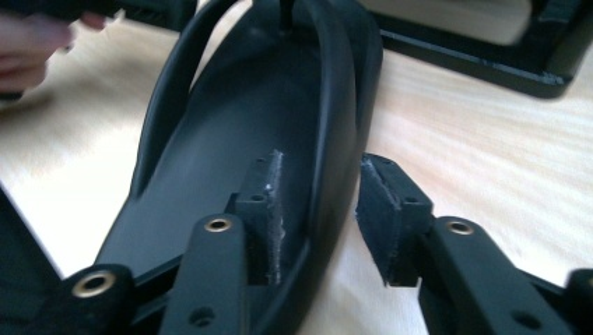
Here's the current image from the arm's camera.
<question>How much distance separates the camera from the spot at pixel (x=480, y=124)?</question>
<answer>approximately 17.8 centimeters</answer>
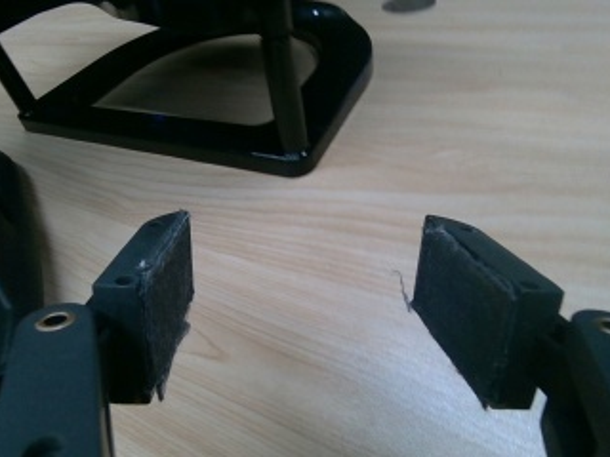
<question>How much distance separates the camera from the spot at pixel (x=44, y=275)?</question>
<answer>approximately 21.1 centimeters</answer>
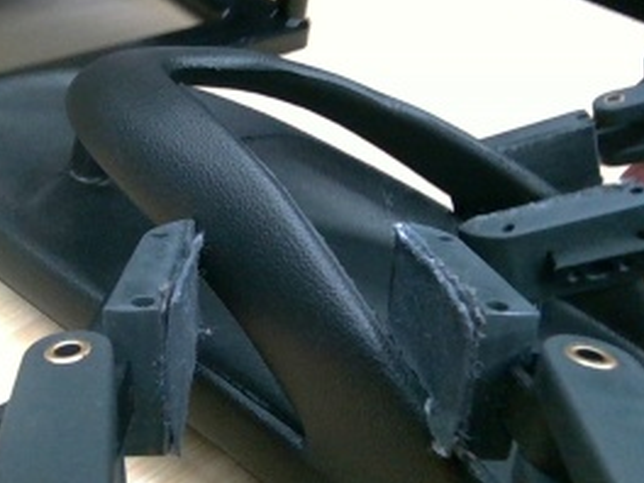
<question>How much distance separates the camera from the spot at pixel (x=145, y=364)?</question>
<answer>approximately 6.8 centimeters</answer>
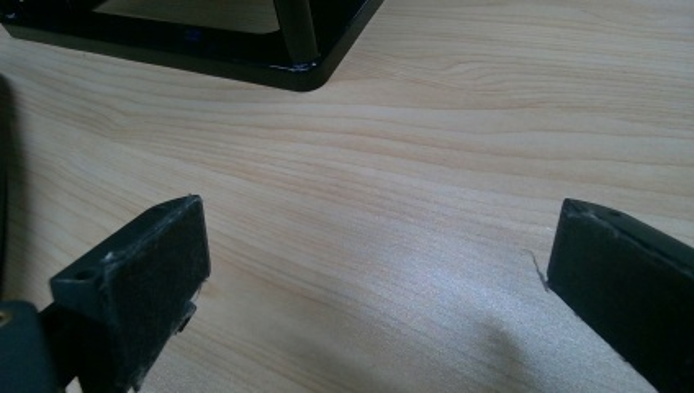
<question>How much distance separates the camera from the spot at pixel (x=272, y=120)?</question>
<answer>approximately 18.0 centimeters</answer>
